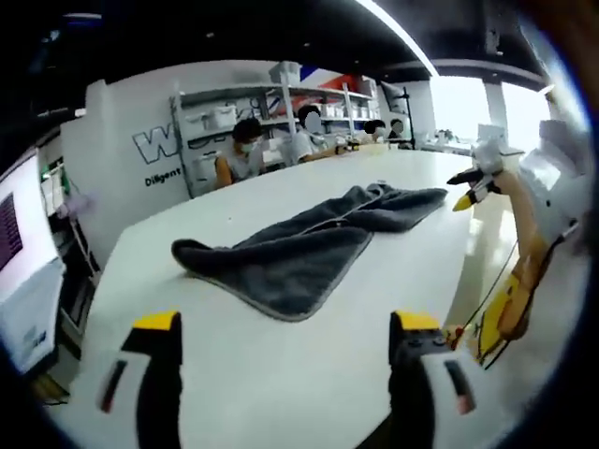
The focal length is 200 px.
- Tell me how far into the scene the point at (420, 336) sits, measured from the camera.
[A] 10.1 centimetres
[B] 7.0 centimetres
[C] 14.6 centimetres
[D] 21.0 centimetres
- B
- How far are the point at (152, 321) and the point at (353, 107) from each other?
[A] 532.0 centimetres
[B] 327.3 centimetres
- A
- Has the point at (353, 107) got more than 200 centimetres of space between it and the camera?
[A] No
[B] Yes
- B
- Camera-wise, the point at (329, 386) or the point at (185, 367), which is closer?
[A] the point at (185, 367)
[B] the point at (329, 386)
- B
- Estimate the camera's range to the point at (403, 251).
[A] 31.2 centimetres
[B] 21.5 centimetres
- A
